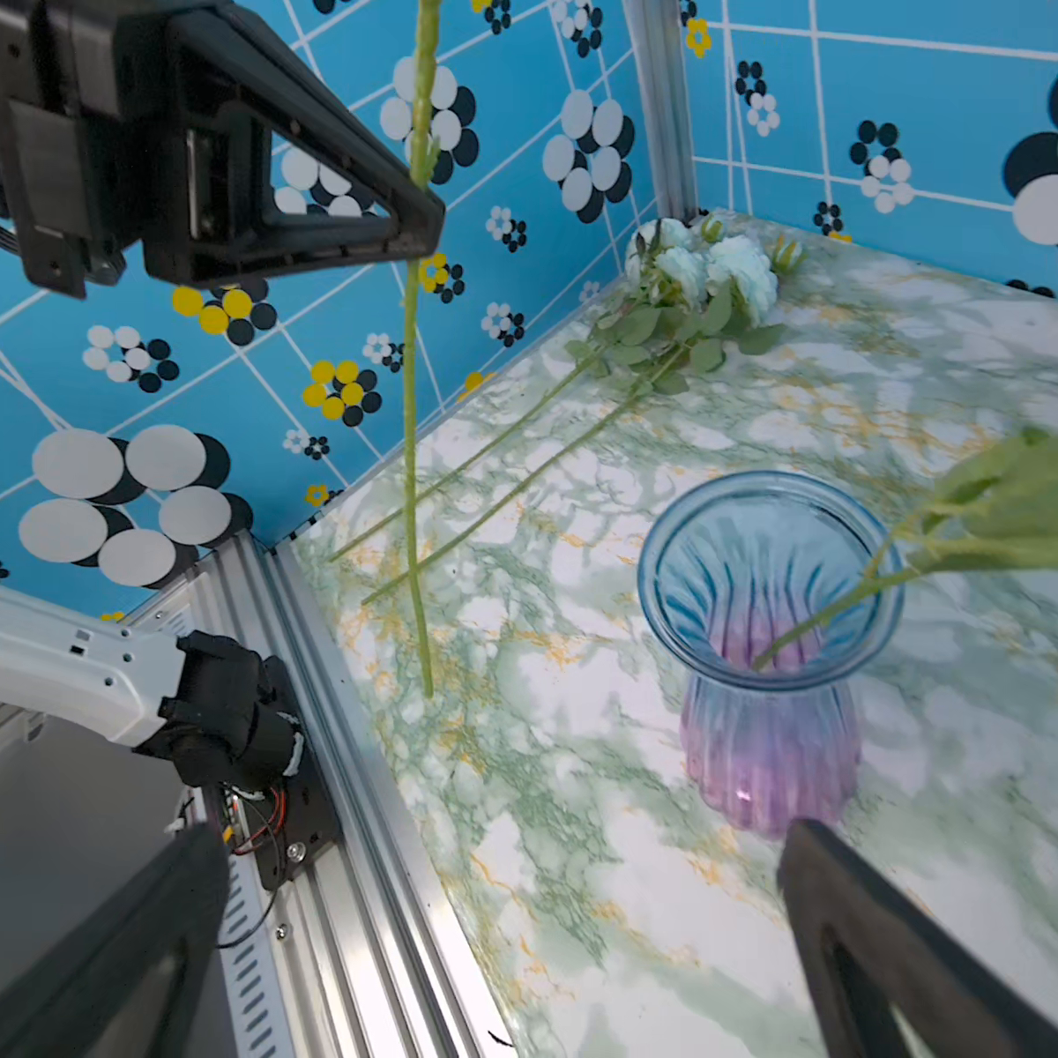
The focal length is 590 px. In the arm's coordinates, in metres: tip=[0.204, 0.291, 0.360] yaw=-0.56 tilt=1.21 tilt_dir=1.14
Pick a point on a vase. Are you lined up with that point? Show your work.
Vase: pixel (763, 541)
Where the gripper would land, going straight down: (678, 1019)
Gap right in the picture ≈ 0.087 m
Gap up in the picture ≈ 0.154 m
Picture right, in the arm's axes = (cos(yaw), sin(yaw)) = (cos(-0.56), sin(-0.56)) = (0.847, -0.531)
Picture up, in the arm's axes = (-sin(yaw), cos(yaw)) = (0.531, 0.847)
Move = gap right · picture right + gap up · picture up = 0.087 · (0.847, -0.531) + 0.154 · (0.531, 0.847) = (0.155, 0.084) m
Goal = tip + move = (0.204, 0.291) + (0.155, 0.084) = (0.359, 0.375) m
Length of the move = √(0.155² + 0.084²) = 0.176 m
Lined up (within 0.02 m)? 0.176 ≥ 0.02, so no
